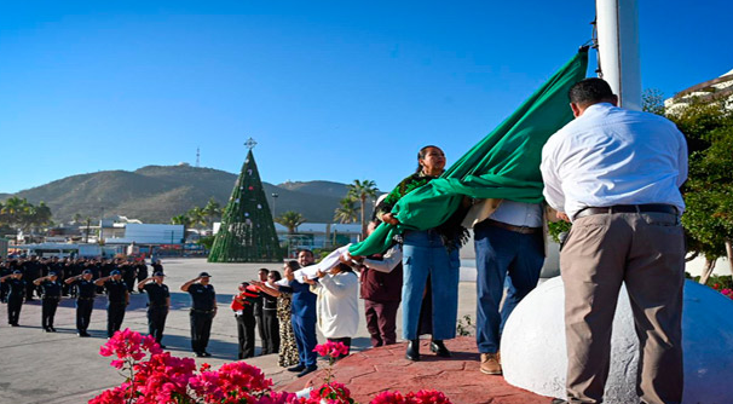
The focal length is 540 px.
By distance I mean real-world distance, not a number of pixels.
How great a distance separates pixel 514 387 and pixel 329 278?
422 centimetres

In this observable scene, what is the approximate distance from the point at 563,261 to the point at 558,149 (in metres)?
0.51

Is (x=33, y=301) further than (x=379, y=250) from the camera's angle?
Yes

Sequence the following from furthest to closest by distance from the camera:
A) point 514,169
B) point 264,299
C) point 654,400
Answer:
1. point 264,299
2. point 514,169
3. point 654,400

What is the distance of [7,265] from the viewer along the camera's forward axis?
16.6 m

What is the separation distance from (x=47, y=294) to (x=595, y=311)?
1253cm

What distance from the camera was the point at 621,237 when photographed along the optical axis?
7.40 ft

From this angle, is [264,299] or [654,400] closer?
[654,400]

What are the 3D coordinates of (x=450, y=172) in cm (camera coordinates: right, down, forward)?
(55, -20, 360)

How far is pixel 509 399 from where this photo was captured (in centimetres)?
280

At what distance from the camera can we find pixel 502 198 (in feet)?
10.8

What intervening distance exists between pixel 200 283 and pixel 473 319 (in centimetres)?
595

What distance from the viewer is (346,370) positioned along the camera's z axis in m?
3.67

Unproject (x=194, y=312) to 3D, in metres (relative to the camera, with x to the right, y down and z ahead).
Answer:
(-3.09, 1.98, 9.57)

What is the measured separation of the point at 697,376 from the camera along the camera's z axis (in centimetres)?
255

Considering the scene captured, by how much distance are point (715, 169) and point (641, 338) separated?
1283 centimetres

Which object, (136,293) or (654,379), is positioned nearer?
(654,379)

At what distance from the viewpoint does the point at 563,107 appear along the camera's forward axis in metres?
3.63

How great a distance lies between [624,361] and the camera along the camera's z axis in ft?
8.51

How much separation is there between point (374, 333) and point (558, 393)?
4464mm

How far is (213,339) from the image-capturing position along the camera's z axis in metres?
11.1

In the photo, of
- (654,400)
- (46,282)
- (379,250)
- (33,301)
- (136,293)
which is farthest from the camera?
(136,293)

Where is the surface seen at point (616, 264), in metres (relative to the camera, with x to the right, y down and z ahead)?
(1.03, 0.26, 2.28)
